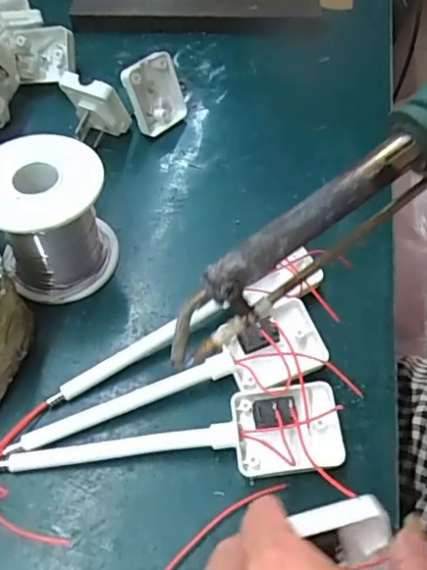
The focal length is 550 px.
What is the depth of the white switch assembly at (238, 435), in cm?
25.6
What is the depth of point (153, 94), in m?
0.38
